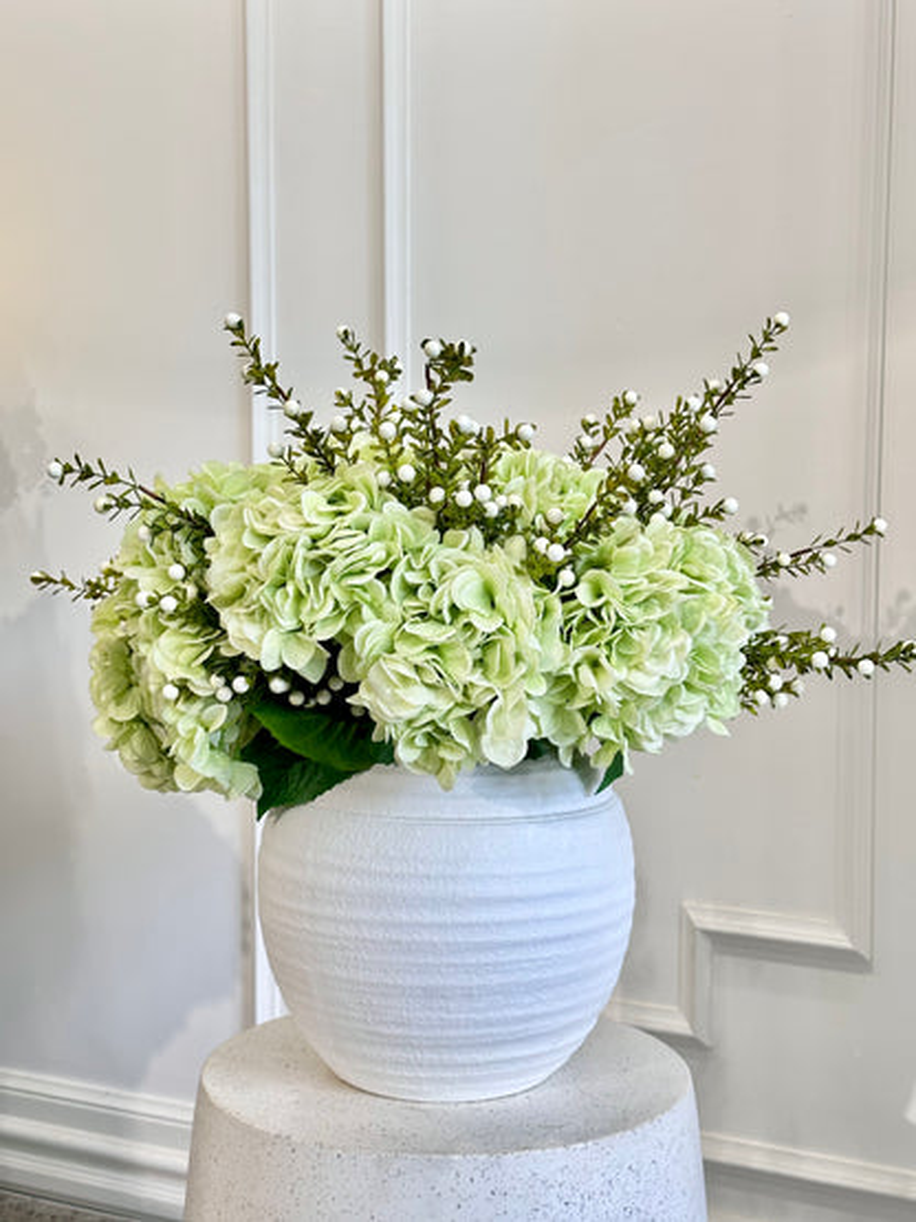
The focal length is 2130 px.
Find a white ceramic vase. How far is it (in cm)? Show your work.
Pixel: (448, 923)
Edges: (271, 963), (633, 888)
Span in pixels = √((633 - 271)² + (963 - 888)²) = 370 px
True span ≈ 24.9 cm
Depth = focal length · true span / span in pixels = 2130 · 24.9 / 370 = 143.3 cm
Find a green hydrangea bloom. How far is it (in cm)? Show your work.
Pixel: (170, 652)
Edges: (170, 489), (170, 789)
Span in pixels = 789 - 489 = 300 px
True span ≈ 20.7 cm
Depth = focal length · true span / span in pixels = 2130 · 20.7 / 300 = 147.0 cm
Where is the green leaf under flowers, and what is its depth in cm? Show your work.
Pixel: (322, 738)
Edges: (252, 712), (393, 760)
Span in pixels = √((393 - 252)² + (760 - 712)²) = 149 px
True span ≈ 10.0 cm
Depth = focal length · true span / span in pixels = 2130 · 10.0 / 149 = 143.0 cm
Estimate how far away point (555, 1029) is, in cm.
147.1
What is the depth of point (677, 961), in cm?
196.7
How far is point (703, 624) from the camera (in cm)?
141.3
